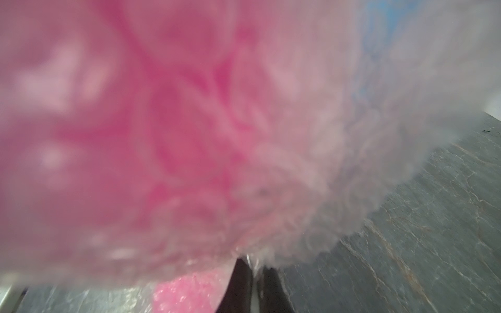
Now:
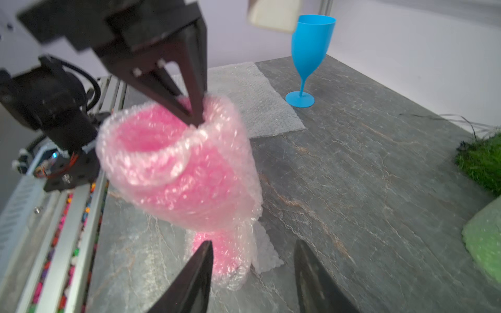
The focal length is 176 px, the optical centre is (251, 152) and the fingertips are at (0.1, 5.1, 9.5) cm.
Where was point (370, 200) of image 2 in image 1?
[454, 226]
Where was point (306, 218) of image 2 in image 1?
[361, 228]
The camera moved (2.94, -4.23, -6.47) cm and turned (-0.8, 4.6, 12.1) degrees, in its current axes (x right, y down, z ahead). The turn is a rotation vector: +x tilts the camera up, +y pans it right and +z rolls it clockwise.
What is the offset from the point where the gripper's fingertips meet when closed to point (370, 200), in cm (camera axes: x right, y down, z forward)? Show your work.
In image 1: (454, 226)
Lens distortion: small
Without the rotation = (454, 226) rotated by (0.8, -4.6, -12.1) degrees = (433, 178)
Parallax in x = 433 - 370 = 63 px
Pixels from centre = 433 - 251 = 182 px
Depth = (focal length × move right - pixels from centre × move ahead) / parallax = (176 × 2.94 - 182 × (-6.47)) / 63 = (517.44 - (-1177.54)) / 63 = 1694.98 / 63 = 26.9 cm
Right of the camera ≈ 18.0 cm
Down from the camera ≈ 6.9 cm
Offset = (right, down, depth) - fingertips = (18.0, 6.9, 26.9) - (0.1, 5.1, 9.5) = (17.9, 1.8, 17.4) cm
Is that point where the fingertips would close? no
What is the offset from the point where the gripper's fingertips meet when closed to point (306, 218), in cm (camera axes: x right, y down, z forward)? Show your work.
In image 1: (361, 228)
Lens distortion: small
Without the rotation = (361, 228) rotated by (0.8, -4.6, -12.1) degrees = (354, 200)
Parallax in x = 354 - 306 = 48 px
Pixels from centre = 354 - 251 = 103 px
Depth = (focal length × move right - pixels from centre × move ahead) / parallax = (176 × 2.94 - 103 × (-6.47)) / 48 = (517.44 - (-666.41)) / 48 = 1183.85 / 48 = 24.7 cm
Right of the camera ≈ 7.7 cm
Down from the camera ≈ 8.7 cm
Offset = (right, down, depth) - fingertips = (7.7, 8.7, 24.7) - (0.1, 5.1, 9.5) = (7.6, 3.6, 15.2) cm
Is that point where the fingertips would close? no
